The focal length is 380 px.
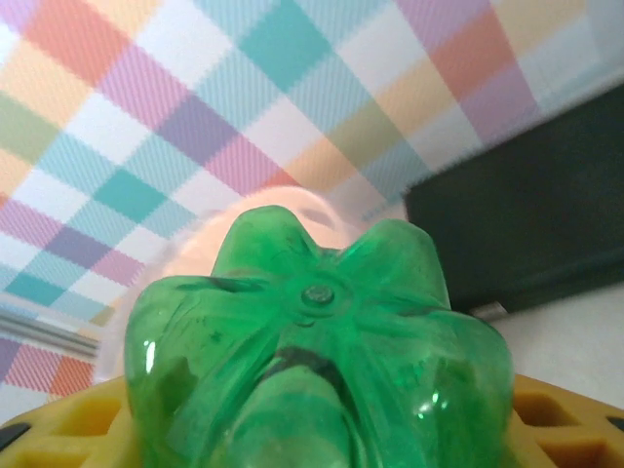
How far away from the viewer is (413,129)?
1.885 ft

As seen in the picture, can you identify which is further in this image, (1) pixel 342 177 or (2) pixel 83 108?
(1) pixel 342 177

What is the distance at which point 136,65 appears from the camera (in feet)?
1.576

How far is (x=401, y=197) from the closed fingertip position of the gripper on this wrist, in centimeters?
60.6

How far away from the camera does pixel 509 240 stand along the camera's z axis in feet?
1.337

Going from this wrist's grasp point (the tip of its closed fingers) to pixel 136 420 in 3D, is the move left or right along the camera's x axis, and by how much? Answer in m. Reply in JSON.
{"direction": "left", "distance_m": 0.028}

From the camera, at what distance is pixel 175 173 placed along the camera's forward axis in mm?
601

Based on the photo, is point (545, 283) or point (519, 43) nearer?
point (545, 283)

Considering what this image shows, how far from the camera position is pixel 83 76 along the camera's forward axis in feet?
1.589

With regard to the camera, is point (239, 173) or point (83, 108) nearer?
point (83, 108)

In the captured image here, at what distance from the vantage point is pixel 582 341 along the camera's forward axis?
373 millimetres

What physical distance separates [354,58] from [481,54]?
16.9 cm

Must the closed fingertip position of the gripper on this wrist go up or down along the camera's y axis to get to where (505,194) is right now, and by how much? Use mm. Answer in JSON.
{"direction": "up", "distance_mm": 82}

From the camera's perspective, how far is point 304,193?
28.2cm

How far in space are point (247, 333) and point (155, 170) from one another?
59.0 centimetres

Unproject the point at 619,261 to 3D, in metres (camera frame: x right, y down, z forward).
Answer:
(0.284, 0.024, 0.345)

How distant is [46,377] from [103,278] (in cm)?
29.0

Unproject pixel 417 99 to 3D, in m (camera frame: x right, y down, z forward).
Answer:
(0.157, -0.192, 0.541)

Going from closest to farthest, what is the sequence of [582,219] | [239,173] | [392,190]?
1. [582,219]
2. [239,173]
3. [392,190]

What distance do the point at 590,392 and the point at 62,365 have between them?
39.05 inches

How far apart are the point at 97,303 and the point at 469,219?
2.516 feet

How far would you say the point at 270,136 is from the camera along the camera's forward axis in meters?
0.568

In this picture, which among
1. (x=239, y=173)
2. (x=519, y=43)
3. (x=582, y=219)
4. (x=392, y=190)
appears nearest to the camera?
(x=582, y=219)

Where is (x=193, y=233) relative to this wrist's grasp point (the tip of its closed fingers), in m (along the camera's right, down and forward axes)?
(-0.111, -0.037, 0.276)

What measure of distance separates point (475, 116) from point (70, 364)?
0.991 metres

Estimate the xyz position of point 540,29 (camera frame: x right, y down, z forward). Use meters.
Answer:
(0.298, -0.263, 0.484)

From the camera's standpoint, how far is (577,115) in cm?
43.7
